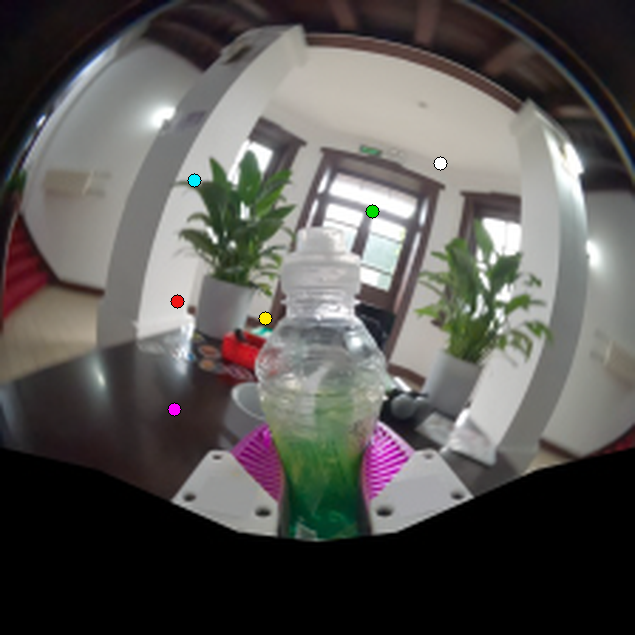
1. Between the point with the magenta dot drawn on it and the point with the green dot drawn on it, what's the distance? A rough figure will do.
Approx. 3.7 meters
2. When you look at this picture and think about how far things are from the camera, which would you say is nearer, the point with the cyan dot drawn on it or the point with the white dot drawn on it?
The point with the cyan dot drawn on it
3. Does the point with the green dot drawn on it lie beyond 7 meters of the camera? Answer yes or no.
No
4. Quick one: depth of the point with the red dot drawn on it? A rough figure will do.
Approx. 1.4 meters
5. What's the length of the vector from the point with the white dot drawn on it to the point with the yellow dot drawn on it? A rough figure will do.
Approx. 3.5 meters
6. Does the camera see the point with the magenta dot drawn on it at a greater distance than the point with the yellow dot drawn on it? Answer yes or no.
No
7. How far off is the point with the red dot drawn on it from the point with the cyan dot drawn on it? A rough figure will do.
Approx. 0.8 meters
